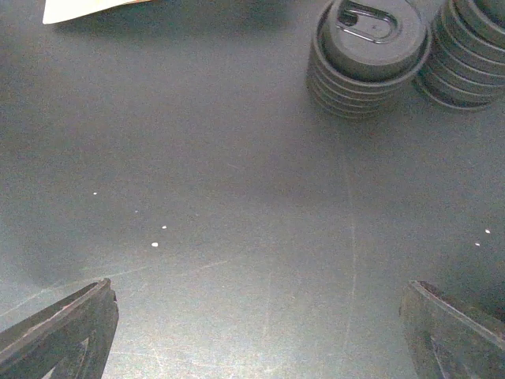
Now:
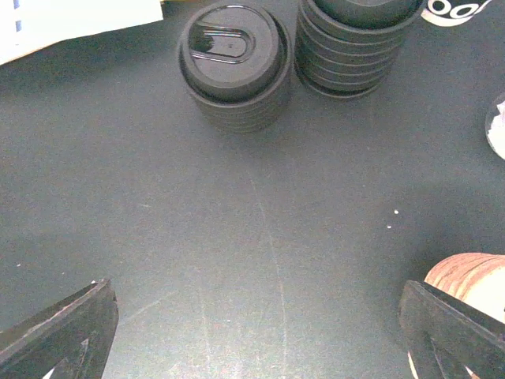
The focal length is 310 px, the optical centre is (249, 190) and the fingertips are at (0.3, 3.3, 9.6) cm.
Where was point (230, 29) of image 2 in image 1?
[380, 11]
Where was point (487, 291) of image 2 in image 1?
out of view
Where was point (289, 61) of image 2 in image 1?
[425, 56]
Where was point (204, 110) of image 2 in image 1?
[324, 85]
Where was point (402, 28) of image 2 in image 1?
out of view
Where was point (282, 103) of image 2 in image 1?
[396, 98]
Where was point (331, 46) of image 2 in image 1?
[477, 51]
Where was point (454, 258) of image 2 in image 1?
out of view
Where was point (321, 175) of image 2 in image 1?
[416, 177]
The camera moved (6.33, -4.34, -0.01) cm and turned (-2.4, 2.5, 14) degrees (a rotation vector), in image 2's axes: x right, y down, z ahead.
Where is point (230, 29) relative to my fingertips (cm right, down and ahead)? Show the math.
Same point in image 1: (380, 11)
Lens distortion: small
Without the rotation = (380, 11) rotated by (2.4, -2.5, -14) degrees = (319, -29)
Shift in x = 319 - 230 = 89 px
Pixels from centre = 319 - 249 = 70 px
Depth = (focal length × move right - pixels from centre × move ahead) / shift = (310 × 6.33 - 70 × (-0.01)) / 89 = (1962.3 - (-0.7)) / 89 = 1963 / 89 = 22.1 cm
Right of the camera ≈ -1.3 cm
Down from the camera ≈ -11.7 cm
Offset = (right, down, depth) - fingertips = (-1.3, -11.7, 22.1) - (0.3, 3.3, 9.6) = (-1.6, -15.0, 12.5) cm
Between the fingers? no
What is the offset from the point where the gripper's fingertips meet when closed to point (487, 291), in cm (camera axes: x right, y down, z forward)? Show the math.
Same point in image 1: out of view, so can't triangulate
Estimated depth ≈ 16.4 cm
Right of the camera ≈ 12.8 cm
Down from the camera ≈ 5.4 cm
Offset = (right, down, depth) - fingertips = (12.8, 5.4, 16.4) - (0.3, 3.3, 9.6) = (12.5, 2.1, 6.8) cm
Between the fingers? no
